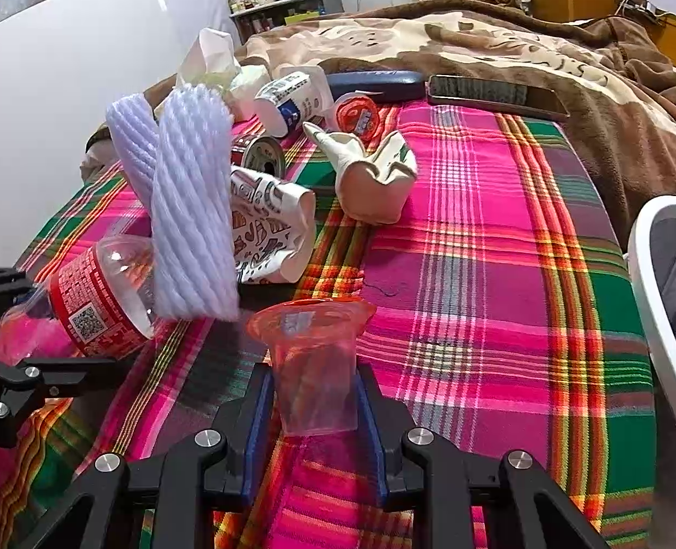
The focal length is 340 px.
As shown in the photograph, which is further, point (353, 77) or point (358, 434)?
point (353, 77)

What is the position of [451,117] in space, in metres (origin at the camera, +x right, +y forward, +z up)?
(0.108, 0.277, 0.146)

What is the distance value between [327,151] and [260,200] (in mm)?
48

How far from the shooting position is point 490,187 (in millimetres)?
203

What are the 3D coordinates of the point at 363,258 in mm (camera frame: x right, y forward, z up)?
(13, 176, 8)

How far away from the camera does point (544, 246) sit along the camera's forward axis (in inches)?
6.38

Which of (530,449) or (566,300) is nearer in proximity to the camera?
(530,449)

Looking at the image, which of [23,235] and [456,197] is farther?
[23,235]

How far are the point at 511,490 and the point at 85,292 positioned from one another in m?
0.17

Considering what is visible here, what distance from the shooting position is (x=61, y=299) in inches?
4.58

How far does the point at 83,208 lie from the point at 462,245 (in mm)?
396

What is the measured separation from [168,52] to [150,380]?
6.534 feet

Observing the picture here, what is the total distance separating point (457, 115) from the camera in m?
0.28

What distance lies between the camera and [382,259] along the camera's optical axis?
17.3cm

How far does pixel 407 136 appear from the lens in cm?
26.1

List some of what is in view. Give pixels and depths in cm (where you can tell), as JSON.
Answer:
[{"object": "small yogurt tub", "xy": [294, 94], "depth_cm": 27.3}, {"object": "white trash bin", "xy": [659, 312]}, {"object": "crushed paper cup", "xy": [273, 230], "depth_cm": 17.1}, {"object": "crumpled white carton", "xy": [371, 176], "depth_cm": 15.6}, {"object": "tin can", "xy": [265, 154], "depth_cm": 21.3}, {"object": "small clear plastic cup", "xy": [314, 366]}]

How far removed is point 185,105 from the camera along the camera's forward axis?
0.13 metres

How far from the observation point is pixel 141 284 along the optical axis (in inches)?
5.28
